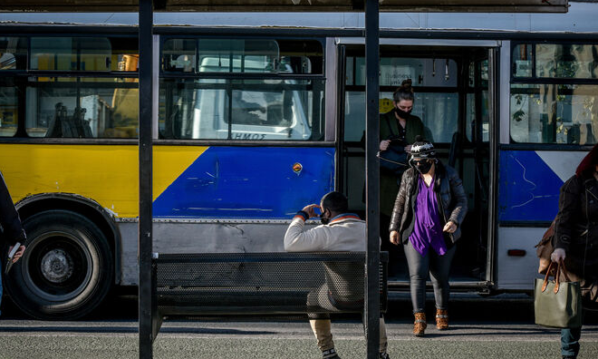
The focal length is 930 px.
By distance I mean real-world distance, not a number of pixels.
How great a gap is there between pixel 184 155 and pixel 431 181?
235 cm

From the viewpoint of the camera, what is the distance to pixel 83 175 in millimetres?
8839

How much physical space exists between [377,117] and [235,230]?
333 centimetres

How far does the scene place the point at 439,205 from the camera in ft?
27.8

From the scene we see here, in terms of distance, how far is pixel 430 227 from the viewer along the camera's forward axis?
27.6 feet

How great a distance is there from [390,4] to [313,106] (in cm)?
232

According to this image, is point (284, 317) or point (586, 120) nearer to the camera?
point (284, 317)

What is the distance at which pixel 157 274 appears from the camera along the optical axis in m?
6.09

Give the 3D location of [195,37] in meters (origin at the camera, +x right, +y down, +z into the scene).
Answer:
(-0.99, -1.36, 8.88)

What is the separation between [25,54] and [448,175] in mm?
4168

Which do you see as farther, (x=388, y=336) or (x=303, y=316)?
(x=388, y=336)

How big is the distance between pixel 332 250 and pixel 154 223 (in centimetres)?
297

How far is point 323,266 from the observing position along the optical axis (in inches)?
245

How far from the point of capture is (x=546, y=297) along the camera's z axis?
22.3ft

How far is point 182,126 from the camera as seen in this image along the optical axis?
8.91 m

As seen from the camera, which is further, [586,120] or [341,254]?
[586,120]

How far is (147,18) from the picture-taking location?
5.92m

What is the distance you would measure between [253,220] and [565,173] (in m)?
3.07

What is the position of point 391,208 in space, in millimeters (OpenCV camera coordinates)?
(961, 305, 9667)

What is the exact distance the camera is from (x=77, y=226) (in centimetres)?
887

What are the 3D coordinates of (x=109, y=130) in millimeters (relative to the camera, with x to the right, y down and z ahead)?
(-1827, -476, 8902)
